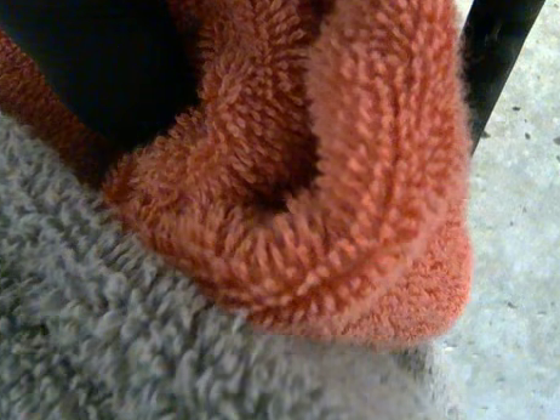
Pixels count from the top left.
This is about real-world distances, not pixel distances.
If I drew a straight line from the spot at <524, 264> to the spot at <550, 193>, how long would it be? Answer: Roughly 7.4 centimeters
From this vantage point, how far off is the spot at <559, 244>? Answer: Roughly 46.2 centimeters
The spot at <542, 323> is how far from the camera? Answer: Roughly 47.0 centimeters
i need the depth for the spot at <524, 264> Answer: Roughly 46.8 centimeters
Determine whether the spot at <538, 248> is positioned at a distance of less than 100 centimeters from the camera. Answer yes or no. Answer: Yes
